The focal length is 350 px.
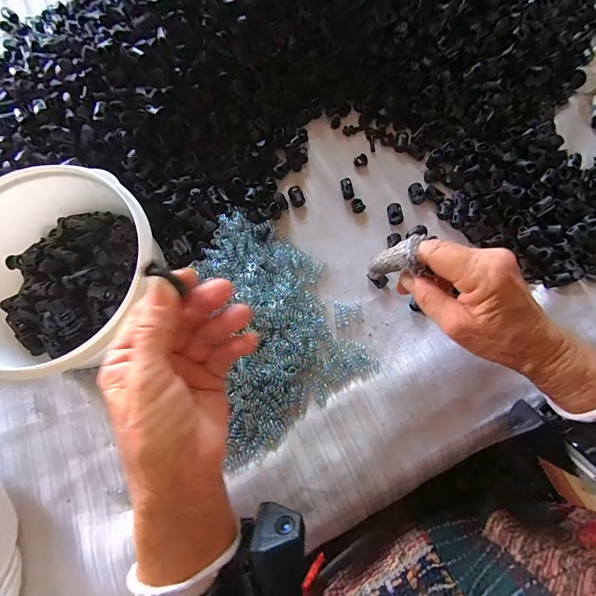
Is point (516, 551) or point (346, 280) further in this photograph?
point (346, 280)

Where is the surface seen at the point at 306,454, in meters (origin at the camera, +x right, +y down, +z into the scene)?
(0.007, 0.129, 0.292)

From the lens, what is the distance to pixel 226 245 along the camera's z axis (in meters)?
0.328

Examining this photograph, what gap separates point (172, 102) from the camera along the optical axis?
0.329 m

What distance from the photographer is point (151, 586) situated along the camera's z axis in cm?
18.6

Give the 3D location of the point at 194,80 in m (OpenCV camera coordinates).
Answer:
(-0.099, -0.207, 0.337)

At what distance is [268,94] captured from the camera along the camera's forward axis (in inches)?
14.85

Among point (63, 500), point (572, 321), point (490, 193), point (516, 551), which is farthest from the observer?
point (490, 193)

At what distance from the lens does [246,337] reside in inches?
8.76

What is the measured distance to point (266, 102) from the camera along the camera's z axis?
1.234ft

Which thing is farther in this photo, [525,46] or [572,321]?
[525,46]

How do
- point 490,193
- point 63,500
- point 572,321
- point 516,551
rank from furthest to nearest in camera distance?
point 490,193, point 572,321, point 63,500, point 516,551

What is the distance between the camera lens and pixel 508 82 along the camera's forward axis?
0.364m

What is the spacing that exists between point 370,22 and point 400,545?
50.0 cm

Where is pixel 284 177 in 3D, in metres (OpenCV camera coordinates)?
(-0.015, -0.129, 0.379)

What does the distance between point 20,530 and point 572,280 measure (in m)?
0.515

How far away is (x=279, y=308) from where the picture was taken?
0.317m

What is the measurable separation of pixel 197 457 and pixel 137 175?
263mm

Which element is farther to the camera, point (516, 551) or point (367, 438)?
point (367, 438)

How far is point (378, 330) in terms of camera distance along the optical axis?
33.0 centimetres

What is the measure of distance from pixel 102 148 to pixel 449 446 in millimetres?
402

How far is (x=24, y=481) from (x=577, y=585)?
0.397 metres

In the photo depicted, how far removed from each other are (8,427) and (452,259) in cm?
39.2
